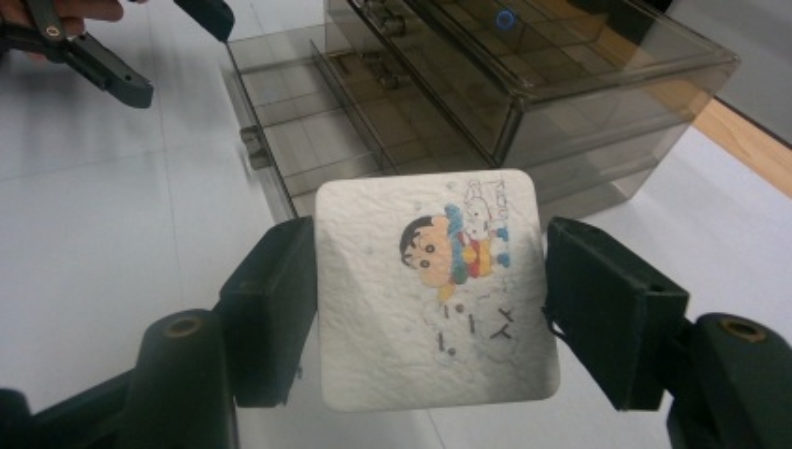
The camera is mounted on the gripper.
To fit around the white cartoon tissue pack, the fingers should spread 47 millimeters.
